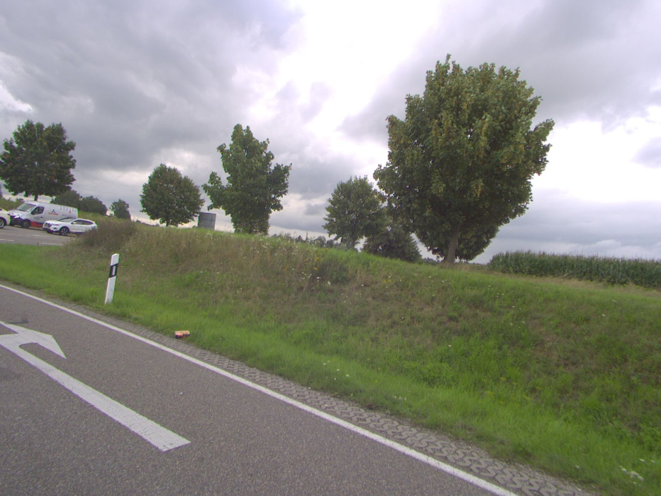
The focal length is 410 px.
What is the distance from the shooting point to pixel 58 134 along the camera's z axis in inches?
1840

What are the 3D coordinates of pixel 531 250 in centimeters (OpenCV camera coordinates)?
(1413, 16, 2871)

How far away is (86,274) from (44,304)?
5.68 meters

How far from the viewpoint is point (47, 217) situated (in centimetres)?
3616

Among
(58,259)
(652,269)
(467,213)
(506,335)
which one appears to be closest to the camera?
(506,335)

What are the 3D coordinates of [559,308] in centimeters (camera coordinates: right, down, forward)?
(384, 97, 680)

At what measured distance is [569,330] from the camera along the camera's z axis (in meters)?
6.26

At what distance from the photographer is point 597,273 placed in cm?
2236

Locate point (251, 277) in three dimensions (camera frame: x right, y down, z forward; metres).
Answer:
(-2.05, 0.75, 10.61)

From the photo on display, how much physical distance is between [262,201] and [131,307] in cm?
1263

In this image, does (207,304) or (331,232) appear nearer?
(207,304)

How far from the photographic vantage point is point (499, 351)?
6078 millimetres

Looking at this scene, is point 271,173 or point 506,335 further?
point 271,173

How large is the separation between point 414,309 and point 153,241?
9.98 metres

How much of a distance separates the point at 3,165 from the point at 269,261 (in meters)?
47.7

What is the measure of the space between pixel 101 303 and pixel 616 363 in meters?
8.86

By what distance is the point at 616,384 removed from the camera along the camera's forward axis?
5.19m

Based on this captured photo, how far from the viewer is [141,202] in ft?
197

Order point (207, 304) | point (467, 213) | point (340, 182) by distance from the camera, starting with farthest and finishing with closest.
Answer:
1. point (340, 182)
2. point (467, 213)
3. point (207, 304)

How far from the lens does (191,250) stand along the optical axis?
12.8m

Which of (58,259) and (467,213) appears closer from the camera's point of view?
(58,259)

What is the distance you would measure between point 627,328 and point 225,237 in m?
10.7

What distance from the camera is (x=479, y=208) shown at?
1939 cm
